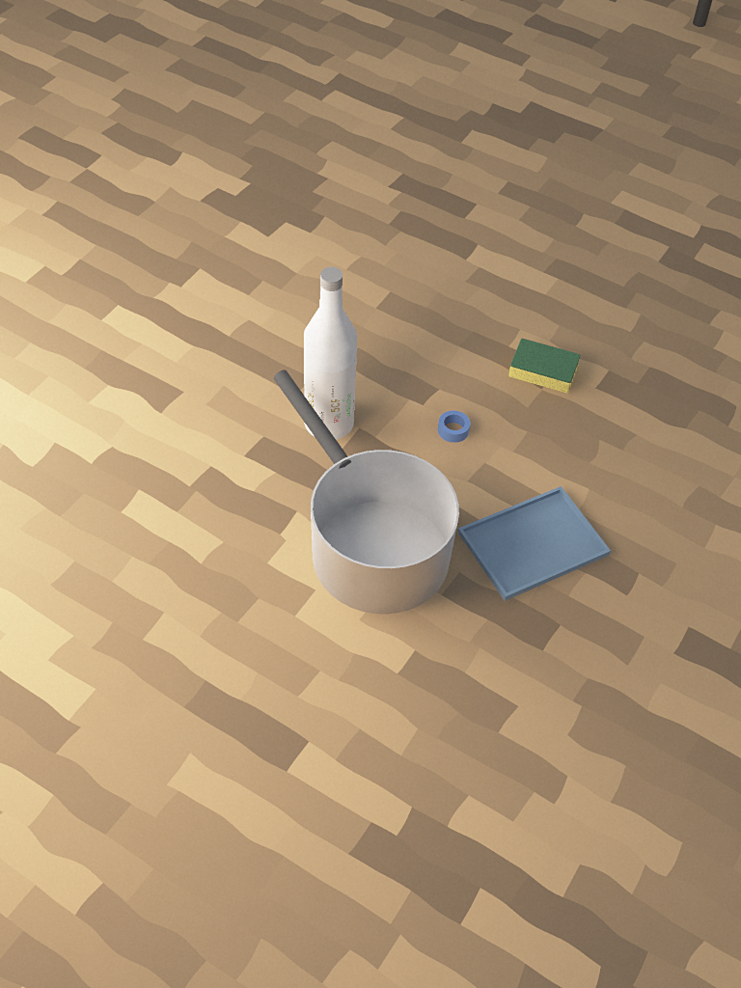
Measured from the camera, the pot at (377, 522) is 5.8 feet away.
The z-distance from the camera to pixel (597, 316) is 6.8 feet.
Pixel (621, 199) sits 7.4 feet from the camera.
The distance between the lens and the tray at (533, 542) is 5.8 feet.
